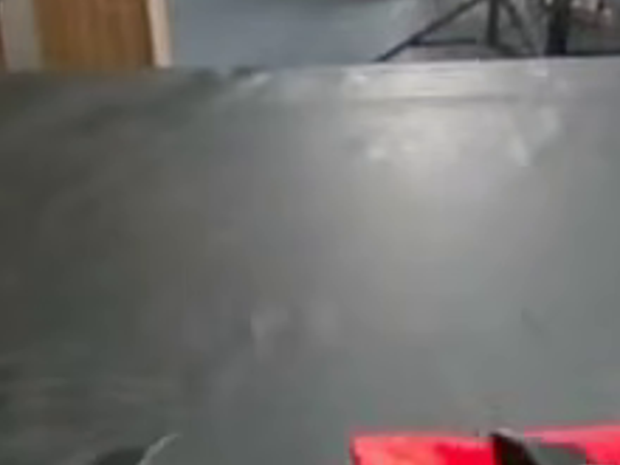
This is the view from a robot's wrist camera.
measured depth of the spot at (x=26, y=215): 15 inches.
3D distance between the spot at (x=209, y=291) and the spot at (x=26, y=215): 4 inches.
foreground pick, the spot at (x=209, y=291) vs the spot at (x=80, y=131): The spot at (x=209, y=291).
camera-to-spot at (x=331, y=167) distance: 17 inches.
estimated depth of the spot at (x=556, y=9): 87 inches.
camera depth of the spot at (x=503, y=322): 13 inches.
